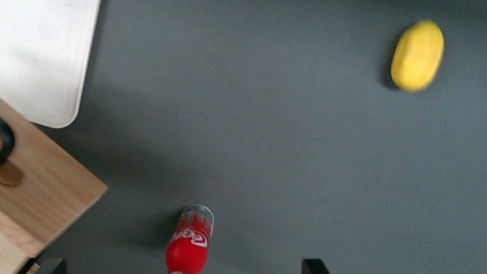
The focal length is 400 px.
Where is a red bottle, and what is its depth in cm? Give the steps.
Pixel: (190, 241)
Edges: (167, 250), (207, 258)
Size in pixels = sqrt((207 - 167)**2 + (258 - 250)**2) = 41 px
True size ~ 5.3 cm
Distance from the camera = focal length * true size / size in pixels = 400 * 5.3 / 41 = 51.7 cm
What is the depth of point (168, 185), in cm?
60.3
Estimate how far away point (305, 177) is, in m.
0.581
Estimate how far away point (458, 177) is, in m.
0.562
